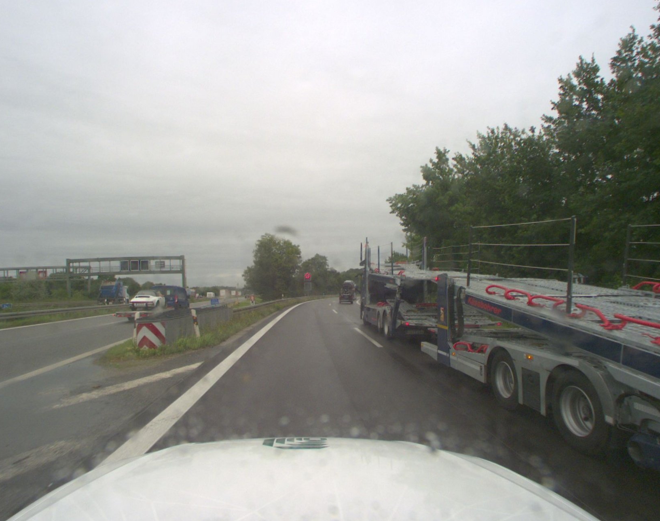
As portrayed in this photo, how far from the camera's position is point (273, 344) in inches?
447

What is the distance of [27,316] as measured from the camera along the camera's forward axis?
805 inches

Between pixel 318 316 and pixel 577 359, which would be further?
pixel 318 316

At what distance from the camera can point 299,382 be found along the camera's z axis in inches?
257

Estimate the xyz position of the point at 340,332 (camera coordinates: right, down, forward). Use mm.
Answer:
(312, 2759, 15183)

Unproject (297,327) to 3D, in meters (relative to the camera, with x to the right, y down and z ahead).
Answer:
(-1.48, 2.87, 16.74)

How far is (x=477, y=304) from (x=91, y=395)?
6013mm

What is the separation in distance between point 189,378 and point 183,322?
4.67 metres

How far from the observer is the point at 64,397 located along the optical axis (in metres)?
5.38

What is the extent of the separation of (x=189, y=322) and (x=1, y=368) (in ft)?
15.8

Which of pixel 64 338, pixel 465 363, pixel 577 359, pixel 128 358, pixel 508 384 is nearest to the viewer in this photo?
pixel 577 359

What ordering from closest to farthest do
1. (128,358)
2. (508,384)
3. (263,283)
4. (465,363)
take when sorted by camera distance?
(508,384) → (465,363) → (128,358) → (263,283)

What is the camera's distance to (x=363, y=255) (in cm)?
1842

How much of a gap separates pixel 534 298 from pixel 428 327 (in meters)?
4.25

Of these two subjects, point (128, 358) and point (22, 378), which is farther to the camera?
point (128, 358)

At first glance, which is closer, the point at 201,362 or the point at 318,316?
the point at 201,362

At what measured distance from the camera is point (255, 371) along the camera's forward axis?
24.2 feet

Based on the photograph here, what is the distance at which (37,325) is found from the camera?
2033 centimetres

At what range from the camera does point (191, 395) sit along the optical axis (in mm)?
5521

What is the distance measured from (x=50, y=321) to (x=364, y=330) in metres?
19.6

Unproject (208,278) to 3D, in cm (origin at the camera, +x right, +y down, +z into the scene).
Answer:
(-727, 104, 2250)

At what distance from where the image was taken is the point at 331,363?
27.8 ft

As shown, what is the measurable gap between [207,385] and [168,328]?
4223 millimetres
